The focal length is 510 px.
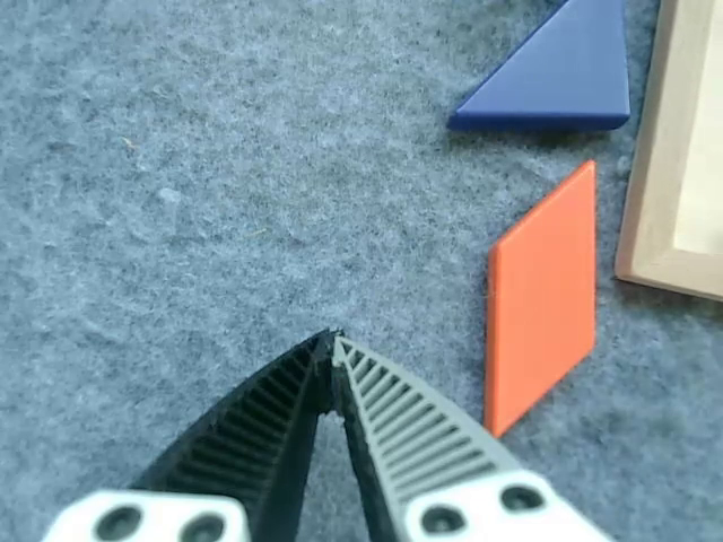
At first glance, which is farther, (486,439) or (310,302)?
(310,302)

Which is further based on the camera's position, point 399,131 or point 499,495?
point 399,131

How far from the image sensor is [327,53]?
141 mm

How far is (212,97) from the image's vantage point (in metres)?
0.140

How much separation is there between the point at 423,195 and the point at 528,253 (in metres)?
0.031

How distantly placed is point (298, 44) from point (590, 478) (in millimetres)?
139

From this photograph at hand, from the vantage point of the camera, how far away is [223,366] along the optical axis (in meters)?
0.133

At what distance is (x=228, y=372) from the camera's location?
13.3cm

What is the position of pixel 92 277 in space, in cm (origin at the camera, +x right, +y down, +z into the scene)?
(-7.1, 0.1, 13.5)

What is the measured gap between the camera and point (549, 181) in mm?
138

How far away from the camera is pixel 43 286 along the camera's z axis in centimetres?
13.5

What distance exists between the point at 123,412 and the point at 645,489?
0.445ft

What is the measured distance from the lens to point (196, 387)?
133 mm

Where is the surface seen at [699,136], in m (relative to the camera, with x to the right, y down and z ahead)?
(0.090, -0.036, 0.135)

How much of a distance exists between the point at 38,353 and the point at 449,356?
0.351ft

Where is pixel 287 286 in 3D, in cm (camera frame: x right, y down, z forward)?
(-2.0, 0.4, 13.5)

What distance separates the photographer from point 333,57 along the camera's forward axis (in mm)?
141

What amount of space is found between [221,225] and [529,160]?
3.33 inches

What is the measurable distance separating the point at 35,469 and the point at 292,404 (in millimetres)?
78

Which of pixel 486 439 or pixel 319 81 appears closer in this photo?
pixel 486 439

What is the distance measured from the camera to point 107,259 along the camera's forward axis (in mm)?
135
